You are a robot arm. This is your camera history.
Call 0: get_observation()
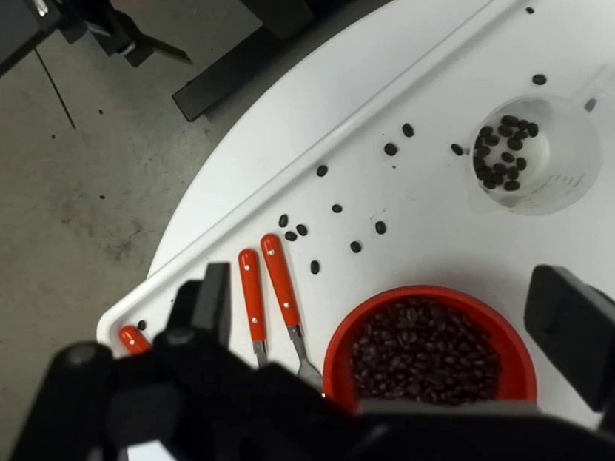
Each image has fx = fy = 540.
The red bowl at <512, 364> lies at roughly 42.0 centimetres from the camera.
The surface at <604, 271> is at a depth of 45.9 centimetres.
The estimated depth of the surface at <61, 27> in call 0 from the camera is 33.7 centimetres.
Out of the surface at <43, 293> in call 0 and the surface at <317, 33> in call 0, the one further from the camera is the surface at <43, 293> in call 0.
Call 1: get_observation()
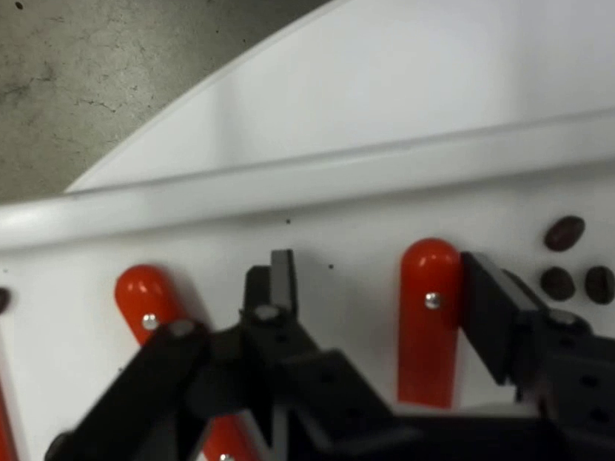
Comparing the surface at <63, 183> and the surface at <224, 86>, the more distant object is the surface at <63, 183>.
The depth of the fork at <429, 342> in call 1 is 16.6 centimetres.
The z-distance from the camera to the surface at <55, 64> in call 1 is 89.0 centimetres.
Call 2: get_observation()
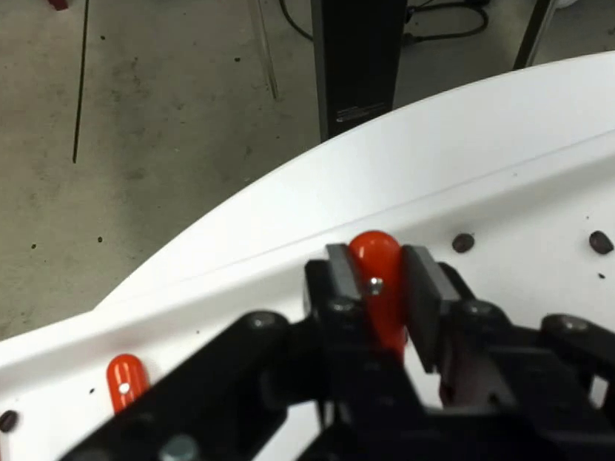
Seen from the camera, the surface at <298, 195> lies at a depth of 28.6 centimetres.
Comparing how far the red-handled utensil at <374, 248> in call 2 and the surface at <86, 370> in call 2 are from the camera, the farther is the surface at <86, 370> in call 2.
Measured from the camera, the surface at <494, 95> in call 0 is 45.3 centimetres away.
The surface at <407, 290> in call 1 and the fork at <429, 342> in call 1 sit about 1.7 centimetres from each other.
